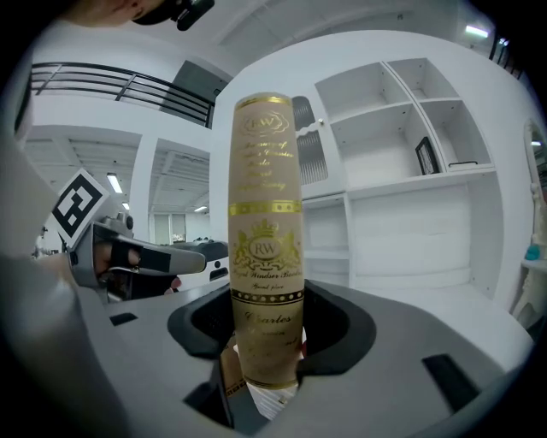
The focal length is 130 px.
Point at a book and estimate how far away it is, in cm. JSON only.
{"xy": [266, 231], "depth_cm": 6.5}
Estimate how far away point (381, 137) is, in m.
0.506
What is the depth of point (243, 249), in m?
0.067
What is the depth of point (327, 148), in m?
0.475
